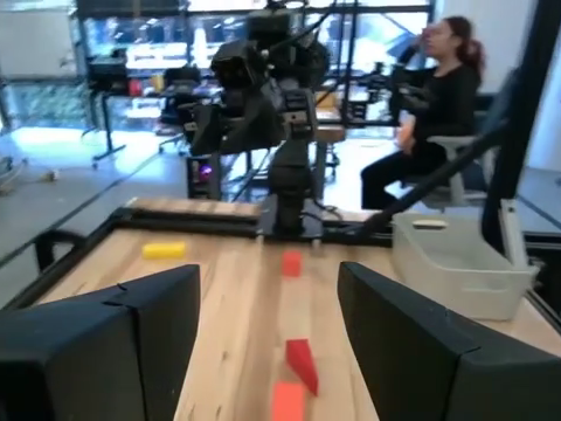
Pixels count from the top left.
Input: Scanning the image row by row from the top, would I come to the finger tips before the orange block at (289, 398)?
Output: yes
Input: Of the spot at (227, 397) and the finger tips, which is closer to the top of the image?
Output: the finger tips
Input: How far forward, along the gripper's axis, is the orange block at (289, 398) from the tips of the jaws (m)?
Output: approximately 0.193m
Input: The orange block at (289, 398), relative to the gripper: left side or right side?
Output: right
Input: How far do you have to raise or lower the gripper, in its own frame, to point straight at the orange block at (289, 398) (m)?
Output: 0.244m down
